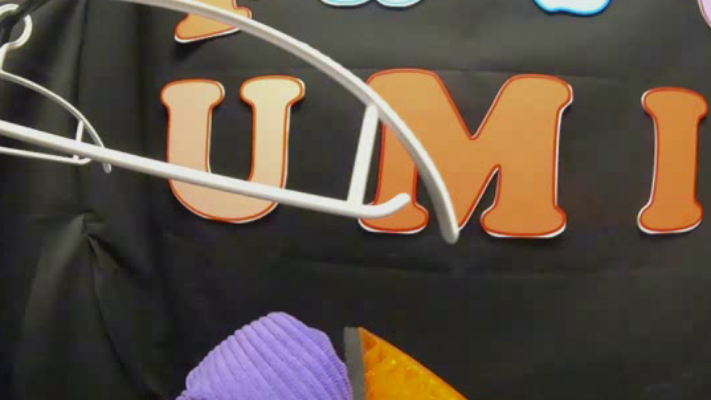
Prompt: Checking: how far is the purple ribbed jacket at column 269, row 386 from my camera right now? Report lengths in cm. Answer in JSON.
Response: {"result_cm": 10}

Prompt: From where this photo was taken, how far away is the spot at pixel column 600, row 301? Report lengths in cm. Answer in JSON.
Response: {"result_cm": 70}

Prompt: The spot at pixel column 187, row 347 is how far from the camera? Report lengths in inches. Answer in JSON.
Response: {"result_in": 38}

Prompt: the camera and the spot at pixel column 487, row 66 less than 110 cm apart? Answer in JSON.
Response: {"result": true}

